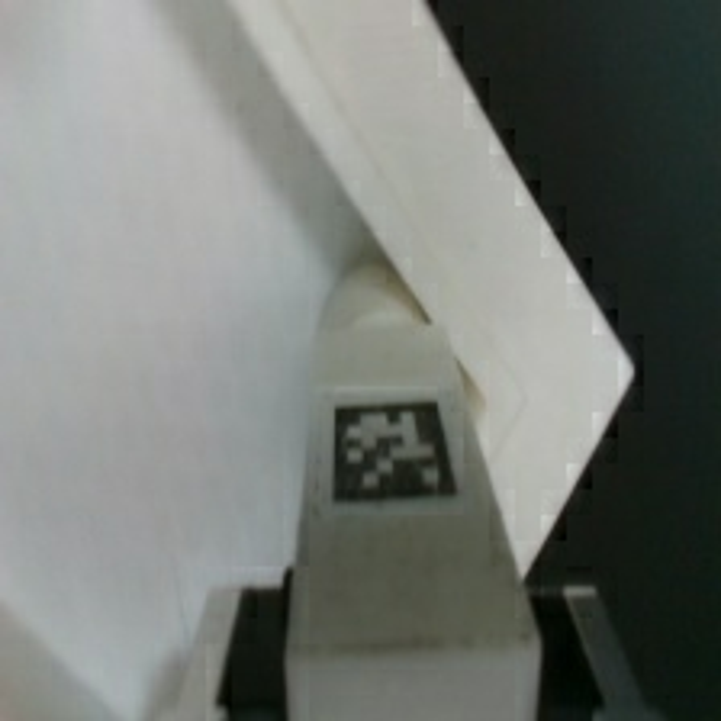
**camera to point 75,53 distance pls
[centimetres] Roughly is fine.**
about 13 cm

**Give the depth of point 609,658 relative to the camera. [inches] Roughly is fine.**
about 3 in

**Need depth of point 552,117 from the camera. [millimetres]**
about 143 mm

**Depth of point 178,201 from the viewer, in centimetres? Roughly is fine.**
about 14 cm

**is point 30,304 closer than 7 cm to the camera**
no

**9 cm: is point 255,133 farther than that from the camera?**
yes

